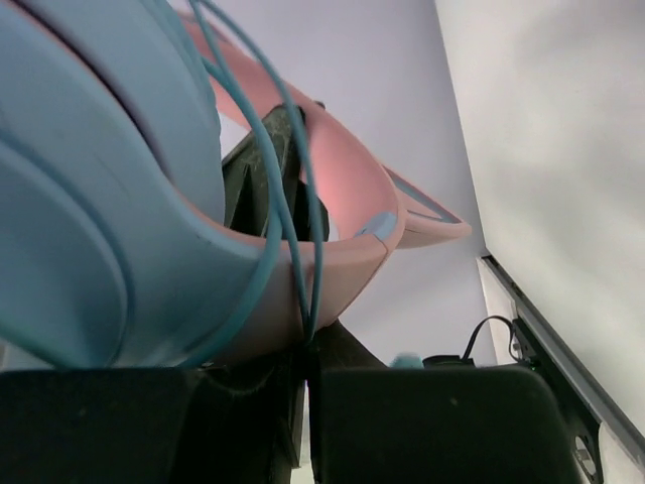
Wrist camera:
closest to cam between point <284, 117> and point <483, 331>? Point <284, 117>.
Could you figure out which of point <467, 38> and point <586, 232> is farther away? Point <467, 38>.
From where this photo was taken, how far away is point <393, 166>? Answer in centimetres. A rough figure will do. Approximately 65 centimeters.
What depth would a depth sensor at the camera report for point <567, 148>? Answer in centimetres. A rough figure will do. Approximately 24 centimeters.
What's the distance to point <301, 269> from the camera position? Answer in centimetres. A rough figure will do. Approximately 9 centimeters.
